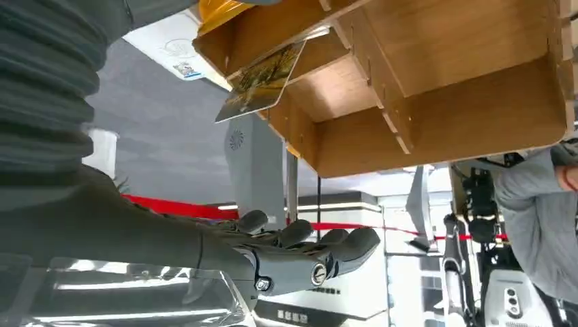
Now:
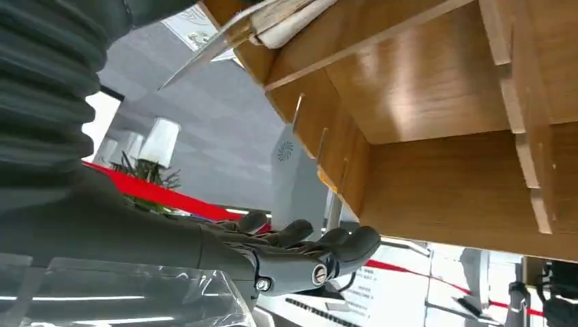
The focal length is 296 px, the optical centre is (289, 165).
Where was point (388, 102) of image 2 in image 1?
[321, 95]
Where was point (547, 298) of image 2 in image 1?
[471, 220]
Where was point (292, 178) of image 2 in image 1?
[248, 163]
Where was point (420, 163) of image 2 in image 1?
[347, 129]
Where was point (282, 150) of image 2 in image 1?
[233, 139]
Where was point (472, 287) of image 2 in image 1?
[418, 228]
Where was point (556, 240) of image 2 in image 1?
[413, 156]
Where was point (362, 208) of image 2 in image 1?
[318, 164]
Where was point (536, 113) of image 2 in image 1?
[392, 95]
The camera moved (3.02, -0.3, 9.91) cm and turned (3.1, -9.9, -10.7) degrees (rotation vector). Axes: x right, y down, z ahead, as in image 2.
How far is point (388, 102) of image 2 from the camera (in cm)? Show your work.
Same point in image 1: (321, 95)
Lens distortion: small
With the camera's turn undone = (321, 95) rotated by (-3.1, 9.9, 10.7) degrees = (385, 122)
Disparity in y = 122 - 102 = 20 px
Pixels from centre = 122 - 165 = -43 px
Depth = (focal length * move down - pixels from centre * move ahead) / disparity = (296 * (-0.3) - (-43) * 9.91) / 20 = (-88.8 - (-426.13)) / 20 = 337.33 / 20 = 16.9 cm
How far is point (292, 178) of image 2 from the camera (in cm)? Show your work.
Same point in image 1: (248, 163)
Lens distortion: small
With the camera's turn undone = (248, 163) rotated by (-3.1, 9.9, 10.7) degrees = (299, 176)
Disparity in x = 299 - 292 = 7 px, too small to triangulate
Estimated depth ~ 116.0 cm
